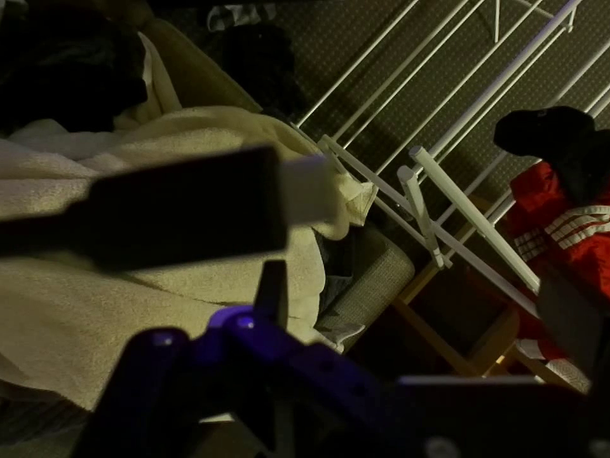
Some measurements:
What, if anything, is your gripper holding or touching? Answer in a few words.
Nothing that can be seen

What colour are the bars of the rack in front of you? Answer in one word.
White

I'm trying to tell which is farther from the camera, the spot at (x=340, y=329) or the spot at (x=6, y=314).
The spot at (x=340, y=329).

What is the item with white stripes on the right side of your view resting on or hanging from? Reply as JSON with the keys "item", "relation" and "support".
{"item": "striped fabric item", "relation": "on", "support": "drying rack"}

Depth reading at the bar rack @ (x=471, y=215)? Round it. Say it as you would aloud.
Fifty-one centimetres.

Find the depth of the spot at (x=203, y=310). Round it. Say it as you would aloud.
Fifty-nine centimetres.

